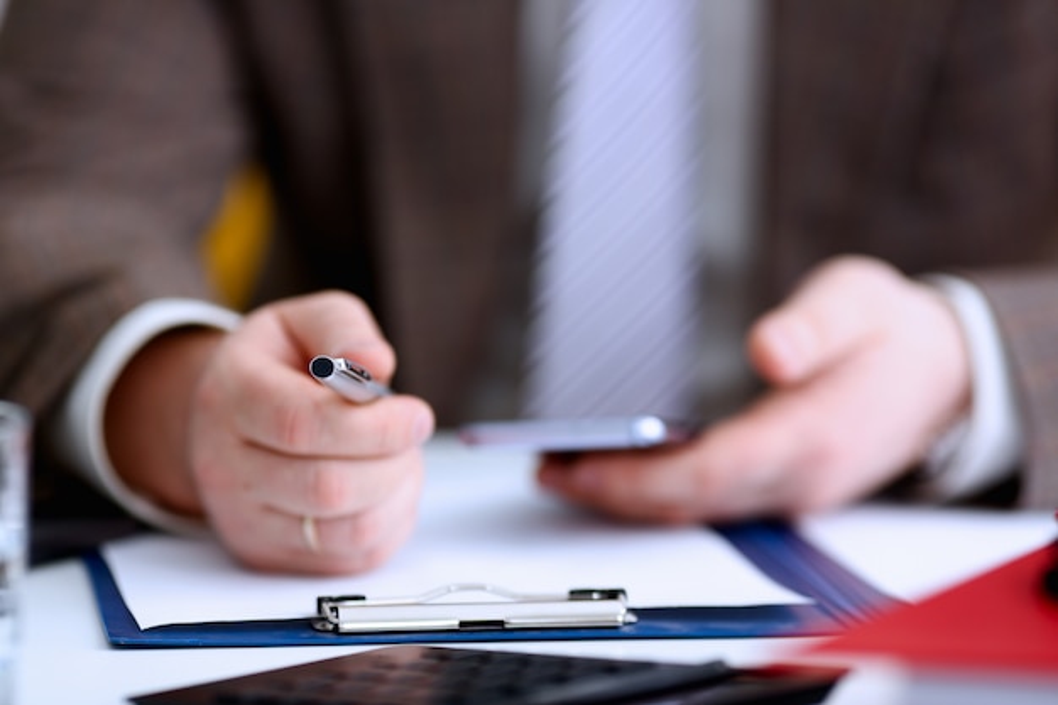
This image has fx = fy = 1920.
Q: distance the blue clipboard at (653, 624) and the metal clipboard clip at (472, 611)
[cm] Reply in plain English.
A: The distance is about 5.7 cm.
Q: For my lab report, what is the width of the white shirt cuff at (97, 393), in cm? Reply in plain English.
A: It's about 8.1 cm across.
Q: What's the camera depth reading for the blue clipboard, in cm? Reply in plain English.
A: 60.5 cm, roughly.
